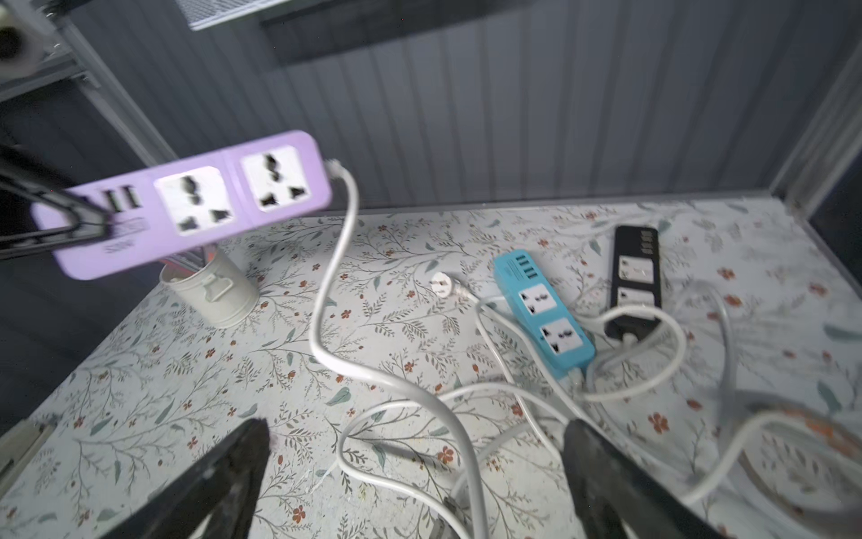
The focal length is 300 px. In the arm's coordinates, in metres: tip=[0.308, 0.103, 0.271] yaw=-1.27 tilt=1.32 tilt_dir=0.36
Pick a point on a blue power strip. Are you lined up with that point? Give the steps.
Blue power strip: pixel (567, 349)
Going straight down, the gripper lands: below the image
Offset right in the image ≈ 0.119 m
Offset up in the image ≈ 0.154 m
Image right, in the arm's axes = (cos(yaw), sin(yaw)) = (cos(-1.27), sin(-1.27)) = (0.296, -0.955)
Image up, in the arm's axes = (-sin(yaw), cos(yaw)) = (0.955, 0.296)
Move = offset right · image right + offset up · image up = 0.119 · (0.296, -0.955) + 0.154 · (0.955, 0.296) = (0.182, -0.068) m
Target = tip + move = (0.308, 0.103) + (0.182, -0.068) = (0.490, 0.035) m
Distance to move = √(0.182² + (-0.068)²) = 0.194 m
Lined up (within 0.02 m)? 0.194 ≥ 0.02, so no
